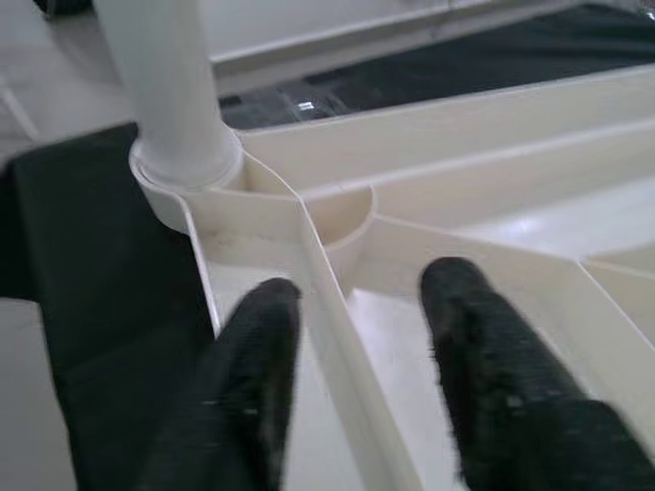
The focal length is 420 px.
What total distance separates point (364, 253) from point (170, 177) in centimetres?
10.8

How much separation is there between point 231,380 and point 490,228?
21.5cm

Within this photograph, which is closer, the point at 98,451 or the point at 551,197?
the point at 98,451

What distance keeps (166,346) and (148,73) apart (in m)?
0.125

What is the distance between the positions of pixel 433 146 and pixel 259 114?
0.128 metres

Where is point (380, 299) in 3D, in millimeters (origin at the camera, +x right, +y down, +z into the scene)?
(26, 30, 210)

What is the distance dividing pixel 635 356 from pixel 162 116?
0.777 feet

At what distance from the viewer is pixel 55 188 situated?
24.9 centimetres

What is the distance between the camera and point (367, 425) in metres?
0.164

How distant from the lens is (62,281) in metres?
0.217

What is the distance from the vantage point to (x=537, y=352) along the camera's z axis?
6.4 centimetres

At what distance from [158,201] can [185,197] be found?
18 millimetres

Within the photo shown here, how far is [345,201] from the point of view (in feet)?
0.756

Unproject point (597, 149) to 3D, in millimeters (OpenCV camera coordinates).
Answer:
(186, -63, 285)

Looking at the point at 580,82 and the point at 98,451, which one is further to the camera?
the point at 580,82

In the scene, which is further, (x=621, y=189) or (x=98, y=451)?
(x=621, y=189)

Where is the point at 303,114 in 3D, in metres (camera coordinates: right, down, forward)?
(-0.019, -0.096, 0.313)

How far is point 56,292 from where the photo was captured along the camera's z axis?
214 millimetres

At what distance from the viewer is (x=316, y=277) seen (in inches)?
8.02

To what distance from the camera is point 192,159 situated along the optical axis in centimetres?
20.5

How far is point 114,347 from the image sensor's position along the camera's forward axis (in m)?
0.200
